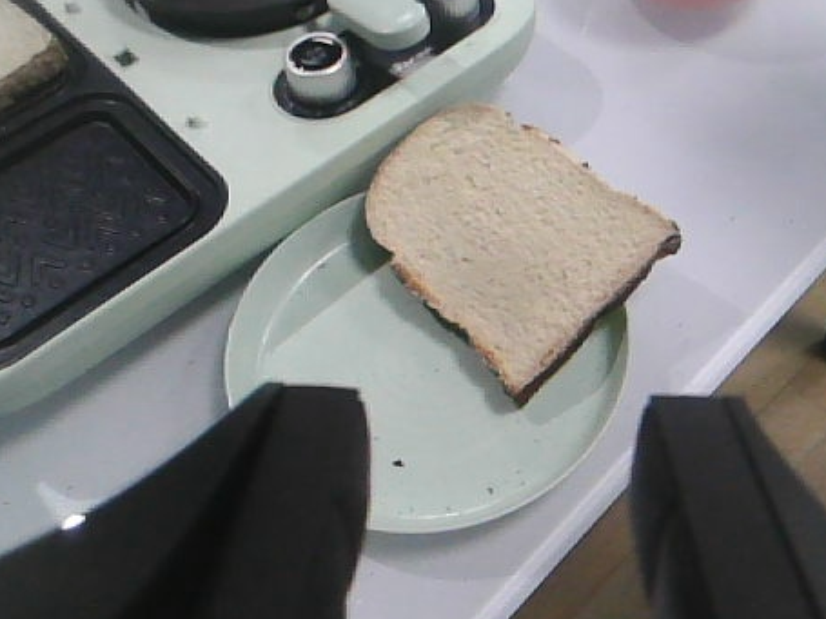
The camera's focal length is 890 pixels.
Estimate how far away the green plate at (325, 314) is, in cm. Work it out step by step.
Physical size ≈ 17.7 cm
Opposite edges: (238, 306), (584, 457)
Size in pixels = √((584 - 238)² + (457 - 306)²) = 378 px
Distance = focal length × physical size / size in pixels = 890 × 17.7 / 378 = 41.7 cm
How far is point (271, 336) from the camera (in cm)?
43.0
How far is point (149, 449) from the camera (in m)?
0.404
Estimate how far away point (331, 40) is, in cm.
44.4
